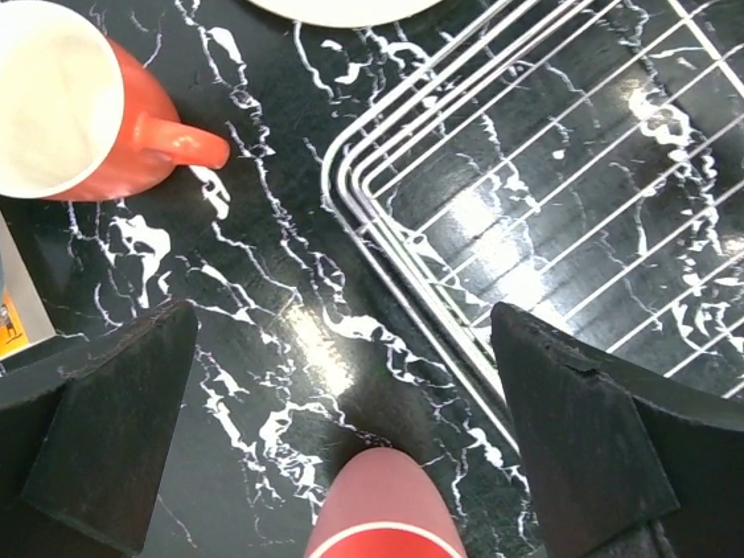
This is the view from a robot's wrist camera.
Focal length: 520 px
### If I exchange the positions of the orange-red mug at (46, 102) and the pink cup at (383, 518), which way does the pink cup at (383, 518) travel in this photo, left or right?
left

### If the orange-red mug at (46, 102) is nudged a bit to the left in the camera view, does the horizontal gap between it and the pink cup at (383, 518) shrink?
no

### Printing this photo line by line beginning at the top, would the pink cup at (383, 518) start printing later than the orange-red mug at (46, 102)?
yes

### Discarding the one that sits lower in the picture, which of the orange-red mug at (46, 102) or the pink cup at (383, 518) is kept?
the orange-red mug

